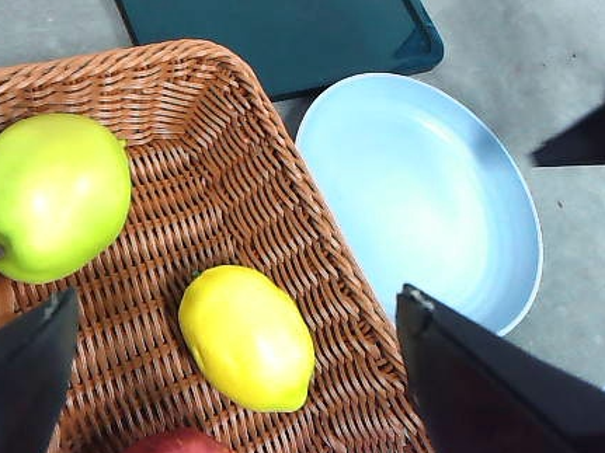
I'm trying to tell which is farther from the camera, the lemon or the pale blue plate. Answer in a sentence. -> From the camera's viewpoint, the farther of the lemon and the pale blue plate is the pale blue plate.
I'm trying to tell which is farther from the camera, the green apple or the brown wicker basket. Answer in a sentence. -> From the camera's viewpoint, the farther of the green apple and the brown wicker basket is the brown wicker basket.
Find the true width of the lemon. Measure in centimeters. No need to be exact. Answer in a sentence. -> The lemon measures 6 centimetres across.
